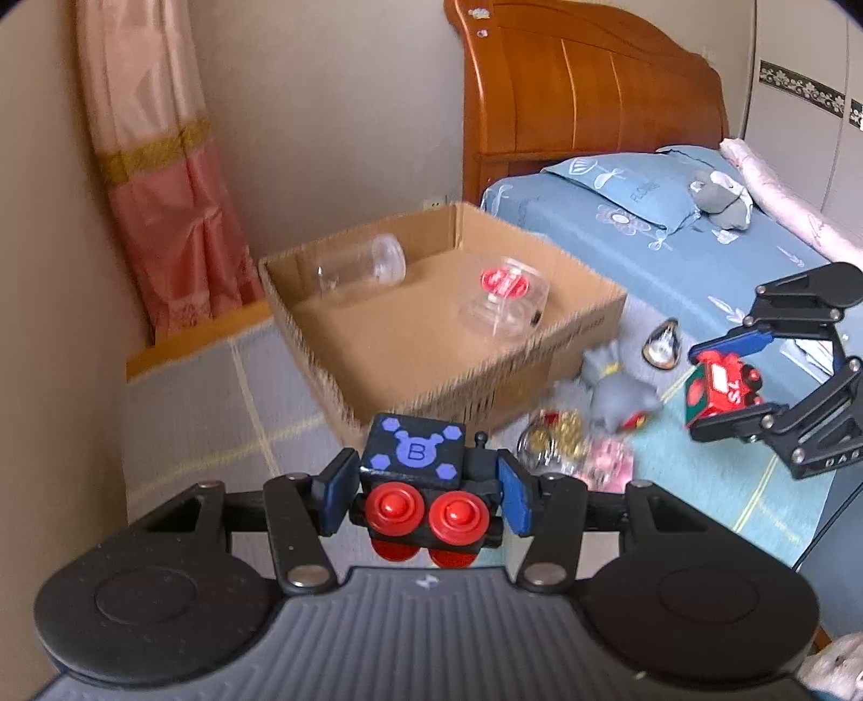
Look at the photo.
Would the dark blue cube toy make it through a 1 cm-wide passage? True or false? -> false
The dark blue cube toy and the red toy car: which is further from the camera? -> the red toy car
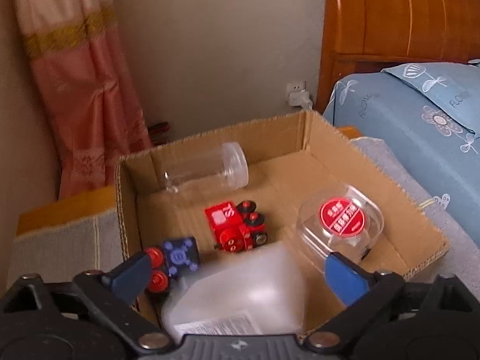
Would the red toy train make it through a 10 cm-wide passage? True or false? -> true
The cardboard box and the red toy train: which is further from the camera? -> the cardboard box
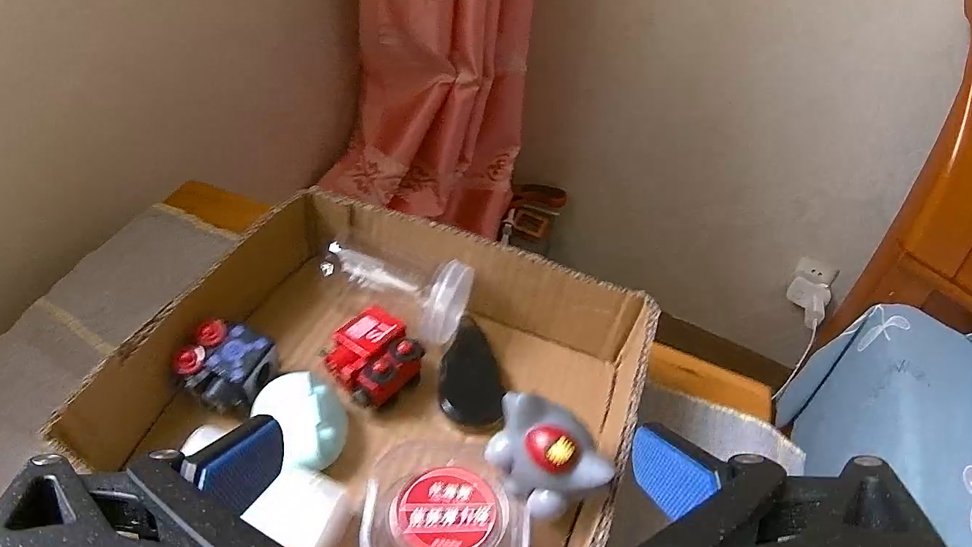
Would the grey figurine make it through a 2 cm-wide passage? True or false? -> false
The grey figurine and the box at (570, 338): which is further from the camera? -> the box
